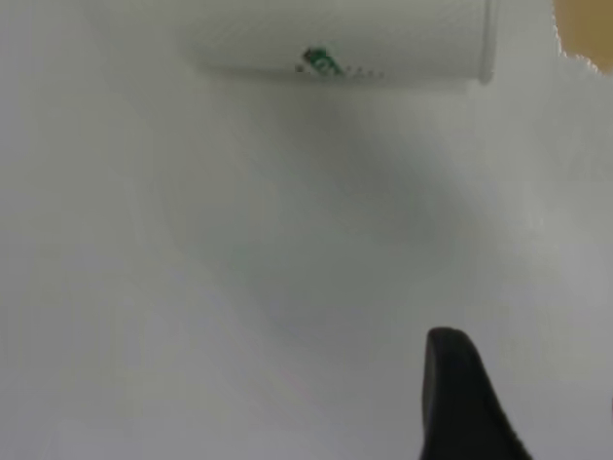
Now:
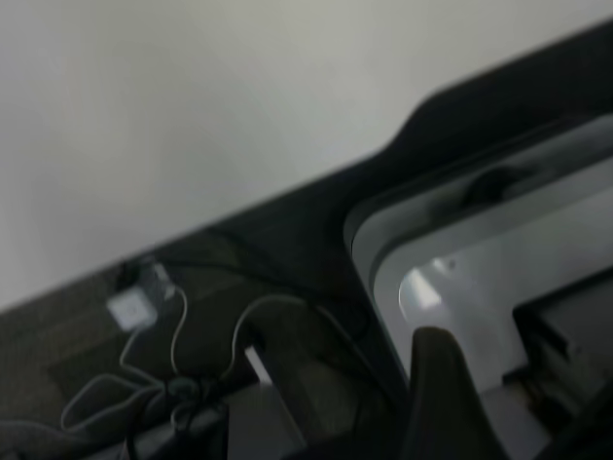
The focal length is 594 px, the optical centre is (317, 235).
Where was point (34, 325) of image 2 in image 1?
out of view
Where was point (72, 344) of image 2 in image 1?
out of view
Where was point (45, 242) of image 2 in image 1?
out of view
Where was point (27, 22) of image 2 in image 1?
out of view
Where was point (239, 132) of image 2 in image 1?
out of view
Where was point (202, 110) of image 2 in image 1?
out of view
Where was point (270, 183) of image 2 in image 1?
out of view
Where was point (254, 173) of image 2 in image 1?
out of view
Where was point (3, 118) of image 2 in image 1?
out of view
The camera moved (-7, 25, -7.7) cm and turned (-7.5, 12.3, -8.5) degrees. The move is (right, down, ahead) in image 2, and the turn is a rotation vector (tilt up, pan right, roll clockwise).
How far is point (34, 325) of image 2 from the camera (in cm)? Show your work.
Match in image 1: out of view, so can't triangulate
Depth by eye ≈ 154.2 cm
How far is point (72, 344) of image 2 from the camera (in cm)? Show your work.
Match in image 1: out of view, so can't triangulate
Depth by eye ≈ 157.3 cm
